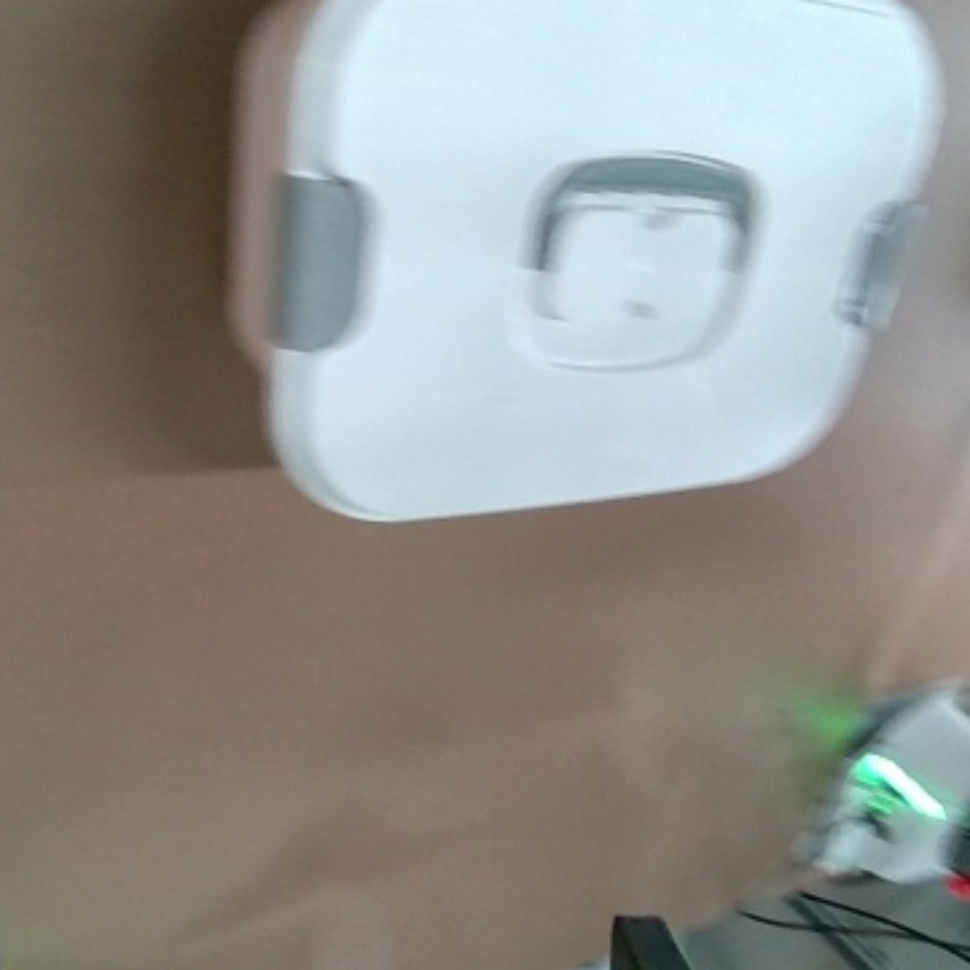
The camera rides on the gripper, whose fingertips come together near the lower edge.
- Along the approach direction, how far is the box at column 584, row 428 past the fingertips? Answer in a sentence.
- To be level with the box at column 584, row 428, the gripper must still advance 34.0 centimetres.
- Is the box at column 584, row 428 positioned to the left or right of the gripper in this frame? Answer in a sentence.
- To bring the tool in line with the box at column 584, row 428, nudge it right.
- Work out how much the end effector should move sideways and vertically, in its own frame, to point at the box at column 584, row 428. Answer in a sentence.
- To line the gripper up with the box at column 584, row 428 in its own frame, it should move 10.8 centimetres right and 8.9 centimetres up.
